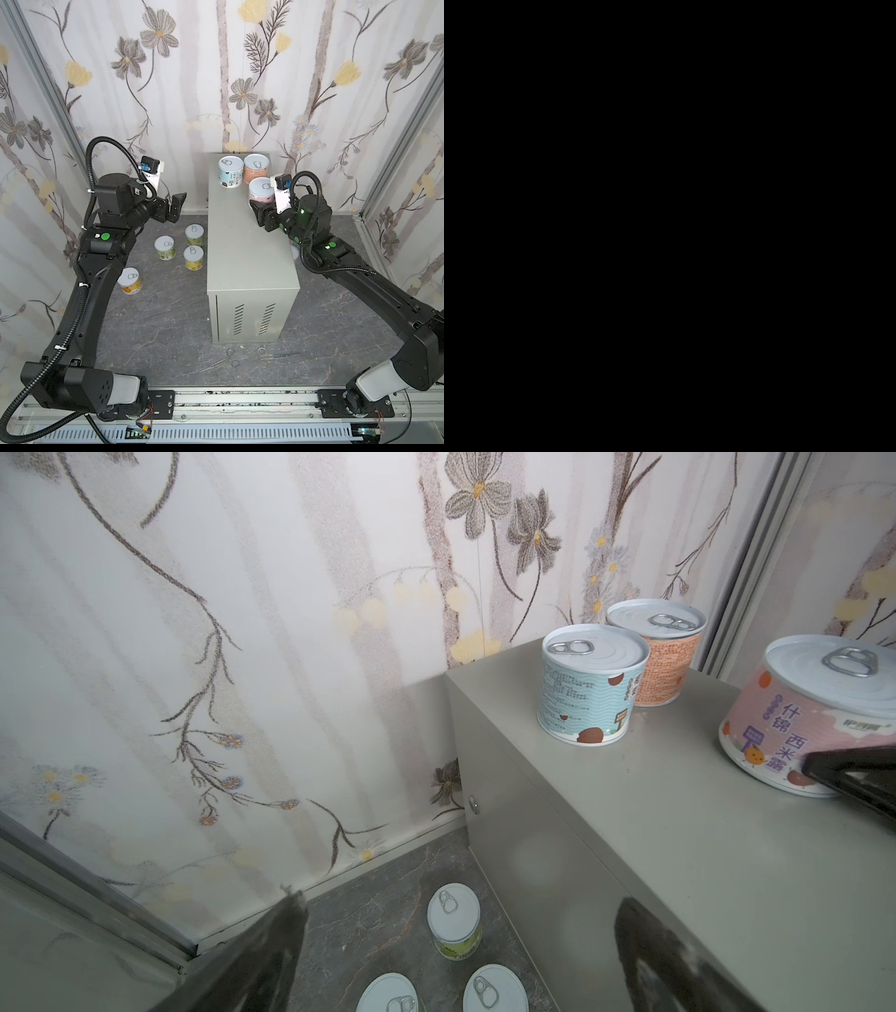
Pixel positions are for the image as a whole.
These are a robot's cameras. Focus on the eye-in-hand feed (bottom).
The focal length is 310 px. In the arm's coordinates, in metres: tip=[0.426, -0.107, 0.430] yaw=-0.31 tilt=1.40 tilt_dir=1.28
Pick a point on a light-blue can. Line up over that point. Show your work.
Light-blue can: at (589, 684)
Spot straight below the gripper: (472, 993)
Gap right in the image ≈ 0.091 m
Gap up in the image ≈ 0.143 m
Image right, in the arm's axes = (cos(yaw), sin(yaw)) = (cos(-0.31), sin(-0.31)) = (0.952, -0.305)
Image up, in the arm's axes = (-sin(yaw), cos(yaw)) = (0.305, 0.952)
Move = gap right × image right + gap up × image up = 0.091 × (0.952, -0.305) + 0.143 × (0.305, 0.952) = (0.130, 0.108) m
Target = tip + move = (0.426, -0.107) + (0.130, 0.108) = (0.556, 0.001) m
Length of the move = √(0.130² + 0.108²) = 0.169 m
Lined up before moving (within 0.02 m)? 0.169 ≥ 0.02, so no
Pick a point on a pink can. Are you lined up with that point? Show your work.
Pink can: at (820, 714)
Spot straight below the gripper: (472, 993)
Gap right in the image ≈ 0.194 m
Gap up in the image ≈ 0.090 m
Image right, in the arm's axes = (cos(yaw), sin(yaw)) = (cos(-0.31), sin(-0.31)) = (0.952, -0.305)
Image up, in the arm's axes = (-sin(yaw), cos(yaw)) = (0.305, 0.952)
Move = gap right × image right + gap up × image up = 0.194 × (0.952, -0.305) + 0.090 × (0.305, 0.952) = (0.212, 0.027) m
Target = tip + move = (0.426, -0.107) + (0.212, 0.027) = (0.638, -0.080) m
Length of the move = √(0.212² + 0.027²) = 0.214 m
Lined up (within 0.02 m)? 0.214 ≥ 0.02, so no
